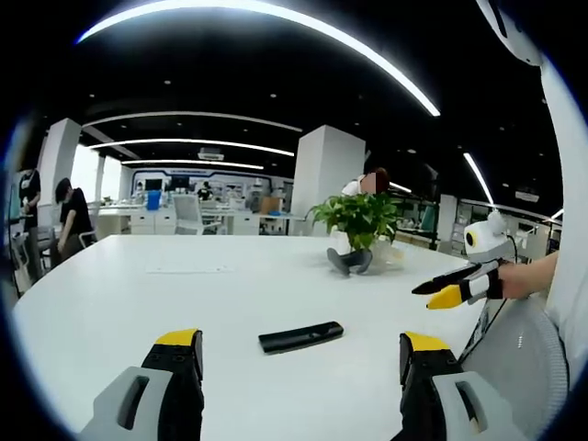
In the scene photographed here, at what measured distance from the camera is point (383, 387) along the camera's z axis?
0.191 m

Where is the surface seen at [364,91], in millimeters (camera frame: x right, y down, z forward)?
(783, -1899, 1916)

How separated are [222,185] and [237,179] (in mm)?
473

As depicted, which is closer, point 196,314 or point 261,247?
point 196,314

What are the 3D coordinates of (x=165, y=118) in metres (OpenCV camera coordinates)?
(-2.811, -2.400, 2.633)

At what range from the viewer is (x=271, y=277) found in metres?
0.568

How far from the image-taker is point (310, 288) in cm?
51.8

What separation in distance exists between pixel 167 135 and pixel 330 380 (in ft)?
17.618

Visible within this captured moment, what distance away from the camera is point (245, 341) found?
0.904 feet

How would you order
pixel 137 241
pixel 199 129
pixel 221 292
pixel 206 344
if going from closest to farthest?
pixel 206 344
pixel 221 292
pixel 137 241
pixel 199 129

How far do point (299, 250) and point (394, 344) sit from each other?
68.1 cm

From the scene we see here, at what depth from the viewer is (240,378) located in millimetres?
195

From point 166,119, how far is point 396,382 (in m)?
4.684

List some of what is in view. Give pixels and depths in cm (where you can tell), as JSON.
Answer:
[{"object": "paper sheet", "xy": [188, 269], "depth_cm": 52.2}, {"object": "black remote control", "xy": [300, 337], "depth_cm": 28.8}, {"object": "white table", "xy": [138, 303]}, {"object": "potted plant", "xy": [358, 219], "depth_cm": 68.4}]

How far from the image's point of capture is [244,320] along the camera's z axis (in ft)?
1.097

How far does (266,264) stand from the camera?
0.680 metres

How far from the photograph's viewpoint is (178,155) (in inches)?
179.58

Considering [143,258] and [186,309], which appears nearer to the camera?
[186,309]
